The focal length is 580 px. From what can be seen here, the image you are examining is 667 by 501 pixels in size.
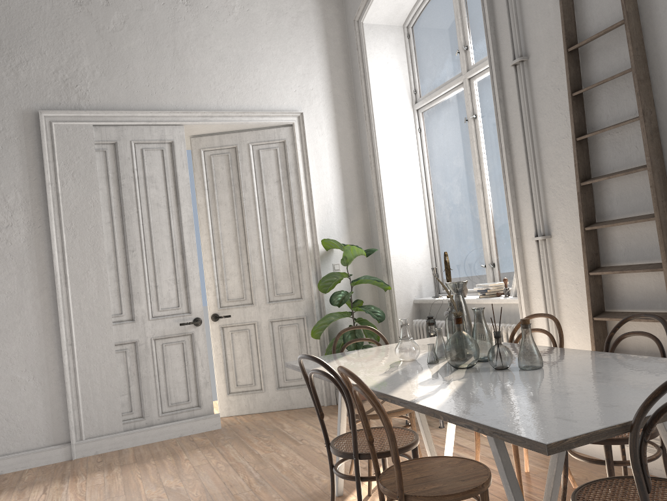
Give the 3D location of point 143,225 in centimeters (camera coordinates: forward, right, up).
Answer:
(520, -171, 27)

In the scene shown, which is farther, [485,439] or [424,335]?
[424,335]

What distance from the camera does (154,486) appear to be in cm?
388

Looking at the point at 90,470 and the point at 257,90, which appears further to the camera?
the point at 257,90

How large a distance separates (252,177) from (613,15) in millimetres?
3575

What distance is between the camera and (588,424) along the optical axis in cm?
160

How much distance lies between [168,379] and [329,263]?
188cm

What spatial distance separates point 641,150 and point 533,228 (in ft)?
3.03

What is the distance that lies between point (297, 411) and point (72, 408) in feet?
6.54

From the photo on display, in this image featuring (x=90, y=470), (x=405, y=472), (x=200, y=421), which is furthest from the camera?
(x=200, y=421)

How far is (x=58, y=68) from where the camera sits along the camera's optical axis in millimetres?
4993

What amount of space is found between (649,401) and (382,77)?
4.80 meters

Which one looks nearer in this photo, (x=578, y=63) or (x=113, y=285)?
(x=578, y=63)

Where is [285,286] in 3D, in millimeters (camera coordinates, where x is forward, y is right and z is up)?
(5761, -478, -304)

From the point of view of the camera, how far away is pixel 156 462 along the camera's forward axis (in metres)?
4.43

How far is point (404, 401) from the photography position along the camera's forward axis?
2149 mm

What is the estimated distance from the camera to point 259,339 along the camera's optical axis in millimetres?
5726

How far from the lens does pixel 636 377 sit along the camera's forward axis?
2085 mm

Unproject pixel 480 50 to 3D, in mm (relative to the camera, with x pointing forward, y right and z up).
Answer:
(4927, 1253, 1745)

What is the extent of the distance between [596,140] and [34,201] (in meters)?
4.30

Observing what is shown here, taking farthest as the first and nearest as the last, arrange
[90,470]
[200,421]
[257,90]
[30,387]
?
[257,90]
[200,421]
[30,387]
[90,470]

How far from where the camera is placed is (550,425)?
1.63 m

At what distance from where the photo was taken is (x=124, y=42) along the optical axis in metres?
5.22
